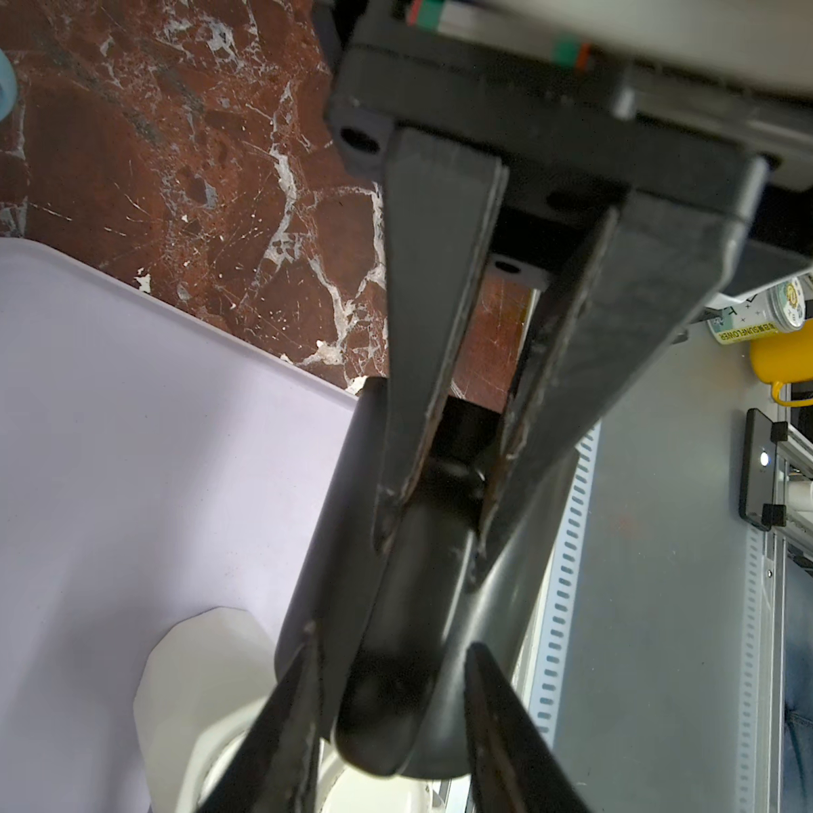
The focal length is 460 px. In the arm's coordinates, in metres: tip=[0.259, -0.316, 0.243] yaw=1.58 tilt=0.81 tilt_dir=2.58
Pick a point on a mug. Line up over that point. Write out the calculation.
Mug: at (417, 633)
Going straight down, the gripper lands at: (396, 662)
Offset right in the image ≈ 0.000 m
Offset up in the image ≈ 0.007 m
Image right, in the arm's axes = (cos(yaw), sin(yaw)) = (cos(1.58), sin(1.58)) = (-0.009, 1.000)
Image up, in the arm's axes = (-sin(yaw), cos(yaw)) = (-1.000, -0.009)
Move = offset right * image right + offset up * image up = 0.000 * (-0.009, 1.000) + 0.007 * (-1.000, -0.009) = (-0.007, 0.000) m
Goal = tip + move = (0.259, -0.316) + (-0.007, 0.000) = (0.252, -0.316) m
Distance to move = sqrt((-0.007)^2 + 0.000^2) = 0.007 m
Lined up before the move (within 0.02 m)? 0.007 < 0.02, so yes
